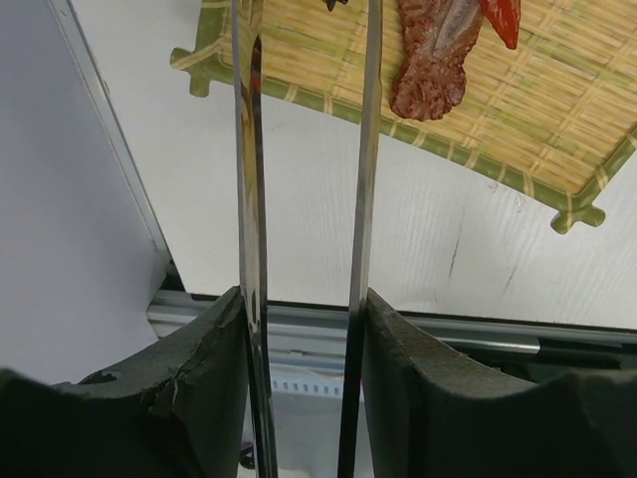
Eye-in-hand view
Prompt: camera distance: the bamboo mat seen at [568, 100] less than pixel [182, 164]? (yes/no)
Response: yes

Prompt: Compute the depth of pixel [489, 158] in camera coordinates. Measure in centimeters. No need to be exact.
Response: 22 centimeters

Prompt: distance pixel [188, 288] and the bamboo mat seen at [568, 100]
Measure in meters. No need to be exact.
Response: 0.29 meters

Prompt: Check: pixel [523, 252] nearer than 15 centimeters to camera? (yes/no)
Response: no

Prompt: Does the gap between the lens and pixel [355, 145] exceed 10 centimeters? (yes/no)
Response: yes

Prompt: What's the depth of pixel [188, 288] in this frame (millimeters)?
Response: 356 millimeters

